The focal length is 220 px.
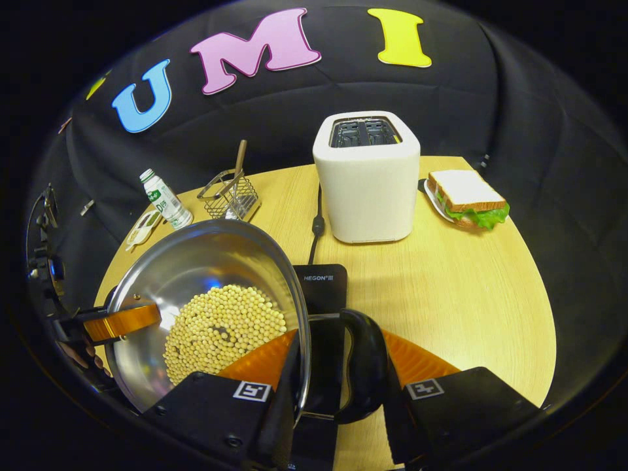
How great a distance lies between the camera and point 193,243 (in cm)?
21.9

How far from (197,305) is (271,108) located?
2.055 ft

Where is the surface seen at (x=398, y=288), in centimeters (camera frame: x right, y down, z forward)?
(10.6, 7.7, 24.5)

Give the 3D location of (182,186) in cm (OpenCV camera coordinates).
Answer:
(-56.5, -23.6, 74.7)

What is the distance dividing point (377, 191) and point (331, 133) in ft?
0.397

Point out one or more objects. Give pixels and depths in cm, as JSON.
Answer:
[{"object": "sandwich", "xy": [468, 196], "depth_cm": 25.1}, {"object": "black induction cooktop", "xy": [321, 284], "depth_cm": 22.7}, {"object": "white toaster", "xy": [367, 176], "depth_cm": 21.3}, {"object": "wooden tabletop", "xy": [458, 294], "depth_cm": 20.9}]

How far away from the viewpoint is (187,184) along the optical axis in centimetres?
74.5

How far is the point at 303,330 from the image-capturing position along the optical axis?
0.109m

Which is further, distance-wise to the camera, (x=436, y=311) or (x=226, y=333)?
(x=436, y=311)

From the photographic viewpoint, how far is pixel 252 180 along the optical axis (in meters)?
0.580

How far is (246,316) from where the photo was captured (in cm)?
19.0

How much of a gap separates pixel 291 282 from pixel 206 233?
0.452 feet

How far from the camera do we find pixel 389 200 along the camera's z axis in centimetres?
23.5

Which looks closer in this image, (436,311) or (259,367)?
(259,367)

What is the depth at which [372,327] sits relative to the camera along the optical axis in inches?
4.50

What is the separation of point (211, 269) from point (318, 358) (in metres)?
0.165

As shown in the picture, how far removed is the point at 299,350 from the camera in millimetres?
102

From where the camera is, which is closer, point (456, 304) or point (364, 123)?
point (456, 304)
